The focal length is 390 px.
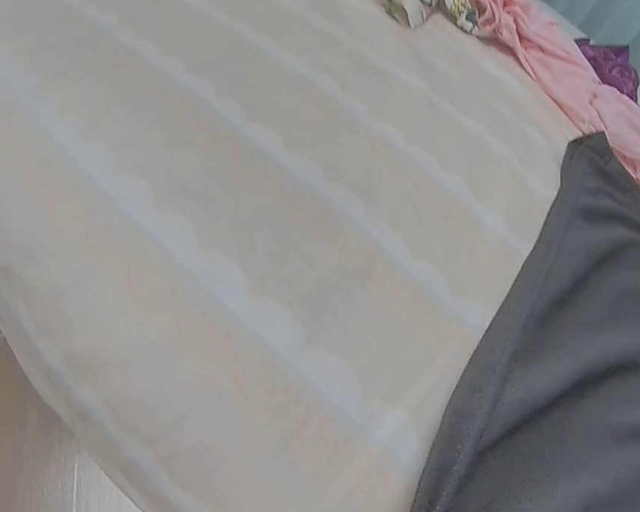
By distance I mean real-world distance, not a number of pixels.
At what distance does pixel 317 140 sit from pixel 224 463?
6.85 inches

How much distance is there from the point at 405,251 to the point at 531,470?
4.69 inches

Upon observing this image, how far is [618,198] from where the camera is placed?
28.0 cm

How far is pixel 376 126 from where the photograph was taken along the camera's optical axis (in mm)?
253

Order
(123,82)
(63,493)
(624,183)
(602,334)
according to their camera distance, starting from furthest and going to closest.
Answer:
(63,493)
(624,183)
(123,82)
(602,334)

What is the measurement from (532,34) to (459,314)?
459 millimetres

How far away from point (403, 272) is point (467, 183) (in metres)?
0.099

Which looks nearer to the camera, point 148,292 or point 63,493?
point 148,292

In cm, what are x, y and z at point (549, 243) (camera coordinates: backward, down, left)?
(-22.2, -1.5, -14.1)

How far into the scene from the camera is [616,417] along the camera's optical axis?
5.99 inches

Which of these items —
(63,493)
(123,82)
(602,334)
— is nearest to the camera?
(602,334)

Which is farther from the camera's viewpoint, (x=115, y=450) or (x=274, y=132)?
(x=274, y=132)

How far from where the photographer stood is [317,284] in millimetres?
165

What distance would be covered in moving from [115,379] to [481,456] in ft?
0.471

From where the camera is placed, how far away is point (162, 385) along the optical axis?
0.428 feet

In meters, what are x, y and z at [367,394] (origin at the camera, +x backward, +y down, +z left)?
(-0.140, 0.051, -0.017)

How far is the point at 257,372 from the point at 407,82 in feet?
0.855

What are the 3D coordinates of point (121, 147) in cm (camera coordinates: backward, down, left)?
(-18.6, -5.5, 9.4)

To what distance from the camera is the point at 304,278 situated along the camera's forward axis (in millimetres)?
165

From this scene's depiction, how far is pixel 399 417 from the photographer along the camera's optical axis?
137 mm

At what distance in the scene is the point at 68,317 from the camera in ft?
0.467

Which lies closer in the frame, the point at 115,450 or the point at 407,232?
the point at 115,450

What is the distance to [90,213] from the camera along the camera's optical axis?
0.162 metres
